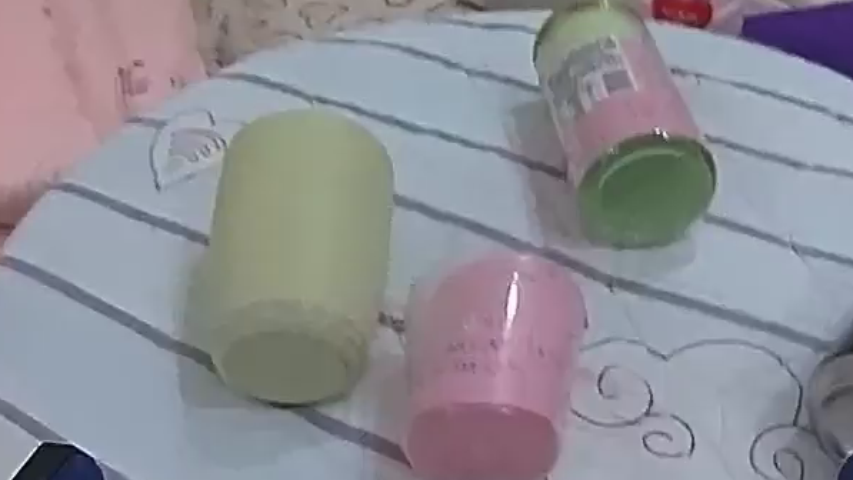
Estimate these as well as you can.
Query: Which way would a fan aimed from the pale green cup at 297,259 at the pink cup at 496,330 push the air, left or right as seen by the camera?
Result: Right
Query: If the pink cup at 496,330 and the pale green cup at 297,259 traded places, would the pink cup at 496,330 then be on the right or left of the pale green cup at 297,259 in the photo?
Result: Left
